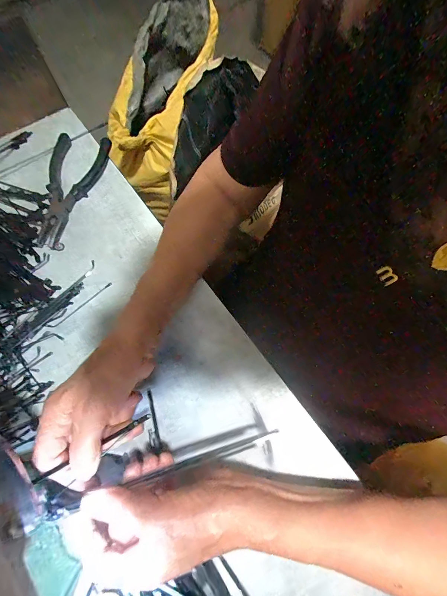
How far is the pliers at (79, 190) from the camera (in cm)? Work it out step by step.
Edges: (69, 135), (49, 248)
Physical span parallel to the image plane ≈ 15.4 cm
Span in the image = sqrt((69 - 49)^2 + (248 - 135)^2) = 115 px
Focal length ≈ 290 px
Distance from the camera = focal length * physical span / span in the image = 290 * 15.4 / 115 = 38.8 cm
